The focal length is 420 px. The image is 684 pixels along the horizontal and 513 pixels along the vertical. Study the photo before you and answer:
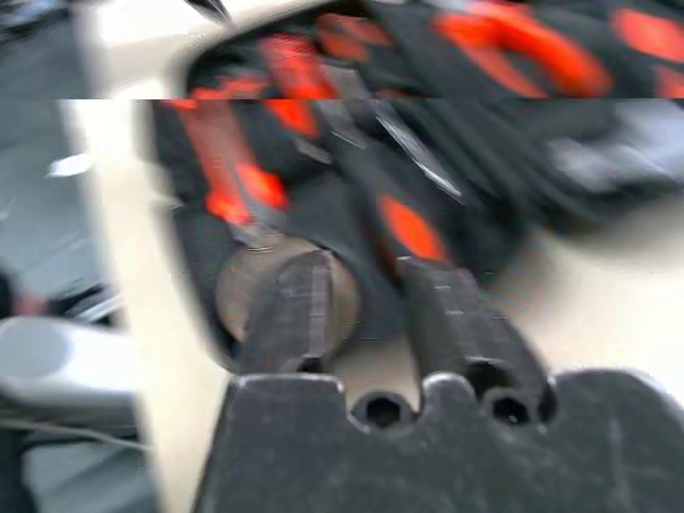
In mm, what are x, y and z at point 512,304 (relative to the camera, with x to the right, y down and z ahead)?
(72, 21, 174)

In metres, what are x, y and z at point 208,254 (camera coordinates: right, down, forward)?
(-0.050, 0.000, 0.164)

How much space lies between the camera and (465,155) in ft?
0.605

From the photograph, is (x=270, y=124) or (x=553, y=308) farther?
(x=270, y=124)

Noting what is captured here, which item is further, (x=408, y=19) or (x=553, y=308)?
(x=408, y=19)

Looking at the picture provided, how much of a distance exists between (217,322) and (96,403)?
13.35 inches

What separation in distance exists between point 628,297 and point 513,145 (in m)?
0.078

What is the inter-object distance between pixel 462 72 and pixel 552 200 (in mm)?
87

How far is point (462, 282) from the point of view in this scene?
0.293 feet

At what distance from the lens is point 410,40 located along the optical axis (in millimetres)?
235

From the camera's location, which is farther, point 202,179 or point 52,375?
point 52,375

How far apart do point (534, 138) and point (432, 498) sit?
0.180m

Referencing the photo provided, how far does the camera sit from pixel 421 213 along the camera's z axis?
6.51 inches

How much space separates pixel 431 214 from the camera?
0.166 metres

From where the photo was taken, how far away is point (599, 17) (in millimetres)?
218

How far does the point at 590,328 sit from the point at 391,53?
0.561 ft

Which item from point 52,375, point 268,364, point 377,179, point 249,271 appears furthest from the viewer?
point 52,375

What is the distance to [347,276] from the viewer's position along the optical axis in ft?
0.495

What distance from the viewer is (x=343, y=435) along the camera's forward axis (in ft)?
0.174

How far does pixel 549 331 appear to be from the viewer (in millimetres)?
167

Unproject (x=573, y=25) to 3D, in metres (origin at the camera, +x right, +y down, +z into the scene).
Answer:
(0.123, -0.120, 0.219)

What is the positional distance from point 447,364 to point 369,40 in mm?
223

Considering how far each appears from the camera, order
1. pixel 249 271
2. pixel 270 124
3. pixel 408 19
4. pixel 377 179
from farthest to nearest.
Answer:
pixel 408 19 → pixel 270 124 → pixel 377 179 → pixel 249 271
